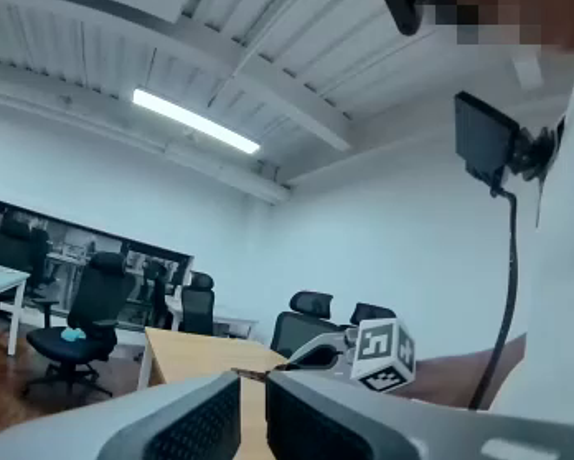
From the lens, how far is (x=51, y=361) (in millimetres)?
1223

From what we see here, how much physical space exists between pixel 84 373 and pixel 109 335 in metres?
0.317

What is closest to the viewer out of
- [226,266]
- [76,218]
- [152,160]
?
[76,218]

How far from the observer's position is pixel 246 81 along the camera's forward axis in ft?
5.087

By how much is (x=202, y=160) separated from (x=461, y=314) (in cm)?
241.5

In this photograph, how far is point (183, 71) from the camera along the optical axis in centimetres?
181.5

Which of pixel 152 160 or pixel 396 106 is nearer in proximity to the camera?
pixel 396 106

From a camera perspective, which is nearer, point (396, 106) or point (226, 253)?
point (396, 106)

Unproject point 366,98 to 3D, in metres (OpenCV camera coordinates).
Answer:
(0.621, -1.020, 1.817)

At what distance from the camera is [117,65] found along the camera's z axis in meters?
1.710

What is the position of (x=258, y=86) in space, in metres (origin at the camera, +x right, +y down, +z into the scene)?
(-0.179, -0.973, 1.583)

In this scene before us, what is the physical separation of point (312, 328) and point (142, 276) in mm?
2194

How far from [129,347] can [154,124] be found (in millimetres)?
2268

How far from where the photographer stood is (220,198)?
10.009ft

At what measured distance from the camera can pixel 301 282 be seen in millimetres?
2245

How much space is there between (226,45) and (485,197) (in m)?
1.842

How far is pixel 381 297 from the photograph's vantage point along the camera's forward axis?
1.592 m

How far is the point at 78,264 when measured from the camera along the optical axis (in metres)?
2.145

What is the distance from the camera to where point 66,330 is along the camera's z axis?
108.9cm

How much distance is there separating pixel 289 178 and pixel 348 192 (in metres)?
0.862

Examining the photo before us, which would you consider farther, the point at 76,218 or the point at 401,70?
the point at 76,218

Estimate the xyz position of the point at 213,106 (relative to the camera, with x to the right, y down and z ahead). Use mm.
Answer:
(-672, -1188, 2213)

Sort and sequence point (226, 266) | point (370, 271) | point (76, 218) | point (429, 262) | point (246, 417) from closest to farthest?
point (246, 417) < point (429, 262) < point (370, 271) < point (76, 218) < point (226, 266)
